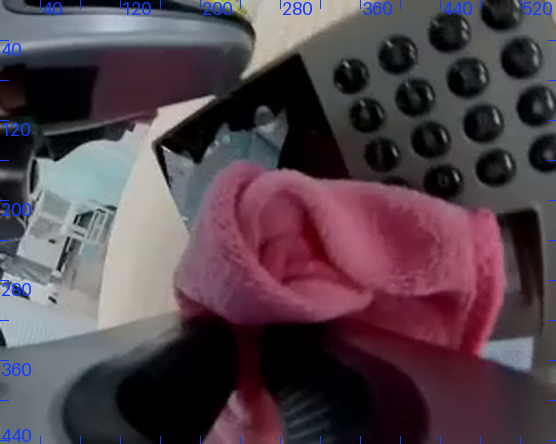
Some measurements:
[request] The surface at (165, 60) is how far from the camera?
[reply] 0.077 m.
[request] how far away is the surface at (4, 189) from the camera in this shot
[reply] 0.092 m.
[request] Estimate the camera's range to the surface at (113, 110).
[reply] 0.082 m.
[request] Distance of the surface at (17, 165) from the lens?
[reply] 0.090 m.
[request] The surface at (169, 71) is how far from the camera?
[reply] 0.081 m.
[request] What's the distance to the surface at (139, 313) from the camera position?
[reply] 0.362 m.
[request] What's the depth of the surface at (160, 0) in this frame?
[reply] 0.080 m.
